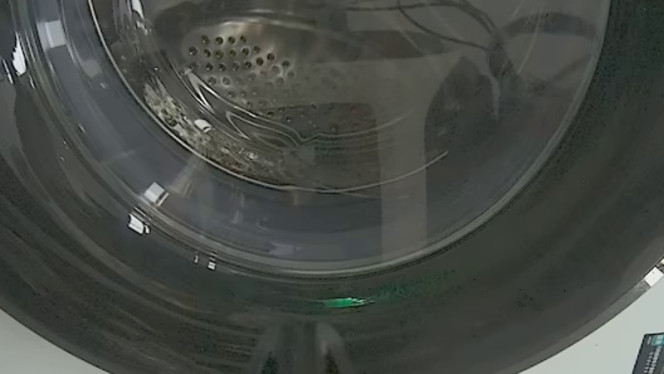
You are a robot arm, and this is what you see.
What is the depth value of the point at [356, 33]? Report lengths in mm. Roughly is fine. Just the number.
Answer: 382
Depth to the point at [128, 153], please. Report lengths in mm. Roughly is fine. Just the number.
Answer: 404
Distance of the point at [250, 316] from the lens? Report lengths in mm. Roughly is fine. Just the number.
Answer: 417
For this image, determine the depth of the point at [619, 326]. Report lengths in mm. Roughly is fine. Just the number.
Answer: 405
